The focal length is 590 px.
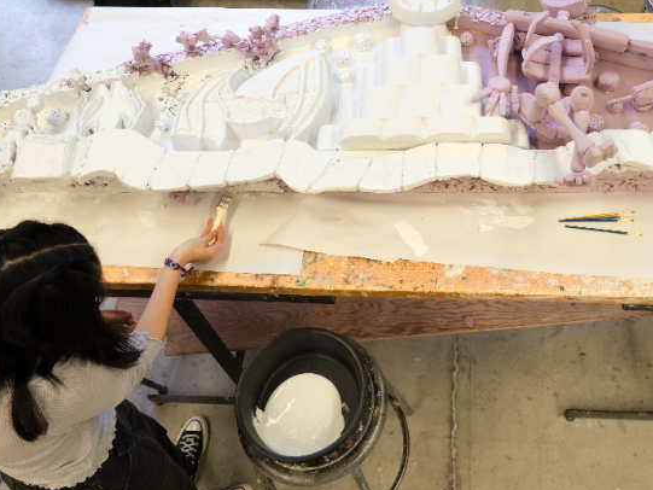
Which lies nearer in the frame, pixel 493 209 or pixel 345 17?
pixel 493 209

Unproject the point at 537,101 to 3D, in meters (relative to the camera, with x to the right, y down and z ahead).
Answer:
(0.66, -0.45, 1.75)

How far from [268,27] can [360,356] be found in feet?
4.31

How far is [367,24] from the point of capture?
2.29m

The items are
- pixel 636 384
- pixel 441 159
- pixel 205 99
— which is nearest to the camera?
pixel 441 159

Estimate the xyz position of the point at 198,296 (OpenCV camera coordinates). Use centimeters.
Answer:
(-41, 17, 205)

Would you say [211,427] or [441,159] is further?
[211,427]

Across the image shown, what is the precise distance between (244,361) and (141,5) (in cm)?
280

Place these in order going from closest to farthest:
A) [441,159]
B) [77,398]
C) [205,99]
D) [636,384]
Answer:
[77,398]
[441,159]
[205,99]
[636,384]

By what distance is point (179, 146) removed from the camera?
7.13 ft

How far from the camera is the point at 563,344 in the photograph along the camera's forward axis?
281 cm

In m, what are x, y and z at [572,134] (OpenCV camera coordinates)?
(0.75, -0.34, 1.69)

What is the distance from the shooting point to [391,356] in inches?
116

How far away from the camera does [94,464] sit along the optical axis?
1.81 m

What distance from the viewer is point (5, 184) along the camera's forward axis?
2241mm

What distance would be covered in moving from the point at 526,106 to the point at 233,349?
6.13 feet

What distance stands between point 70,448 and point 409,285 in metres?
1.04

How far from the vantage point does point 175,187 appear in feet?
6.53

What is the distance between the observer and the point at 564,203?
1.95 meters

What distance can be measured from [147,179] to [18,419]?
820 mm

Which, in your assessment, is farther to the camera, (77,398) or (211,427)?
(211,427)

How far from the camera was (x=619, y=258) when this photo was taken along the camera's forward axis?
5.96 ft

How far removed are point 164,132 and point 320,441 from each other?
1238 millimetres
